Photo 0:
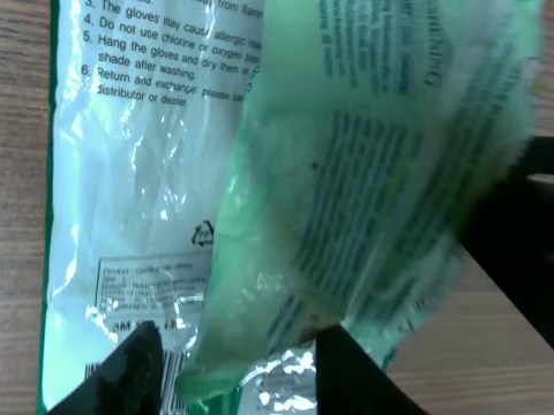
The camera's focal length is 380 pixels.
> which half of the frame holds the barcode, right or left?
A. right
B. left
B
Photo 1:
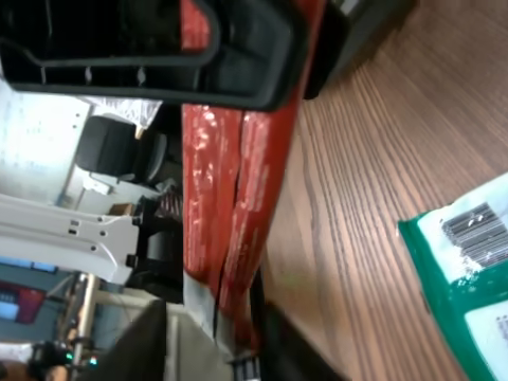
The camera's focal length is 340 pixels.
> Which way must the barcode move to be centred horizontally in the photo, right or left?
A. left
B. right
A
